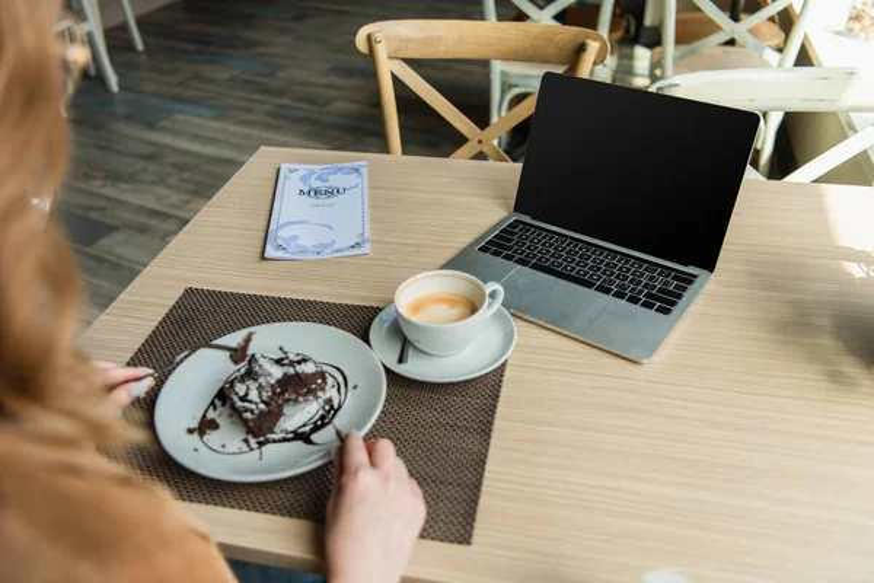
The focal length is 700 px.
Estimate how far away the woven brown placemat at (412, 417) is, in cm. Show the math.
Opposite edges: (128, 362), (493, 422)
Real size ≈ 35.1 cm
Size in the image = √((493 − 128)² + (422 − 362)²) = 370 px
Distance = focal length × real size / size in the image = 700 × 35.1 / 370 = 66.4 cm
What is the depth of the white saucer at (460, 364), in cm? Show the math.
Opposite edges: (368, 339), (515, 344)
Real size ≈ 15.9 cm
Size in the image = √((515 − 368)² + (344 − 339)²) = 147 px
Distance = focal length × real size / size in the image = 700 × 15.9 / 147 = 75.7 cm
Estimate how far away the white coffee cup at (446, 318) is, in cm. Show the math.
Opposite edges: (393, 299), (503, 299)
Real size ≈ 12.2 cm
Size in the image = 503 − 393 = 110 px
Distance = focal length × real size / size in the image = 700 × 12.2 / 110 = 77.6 cm
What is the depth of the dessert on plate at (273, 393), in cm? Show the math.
Opposite edges: (221, 390), (338, 390)
Real size ≈ 11.5 cm
Size in the image = 338 − 221 = 117 px
Distance = focal length × real size / size in the image = 700 × 11.5 / 117 = 68.8 cm
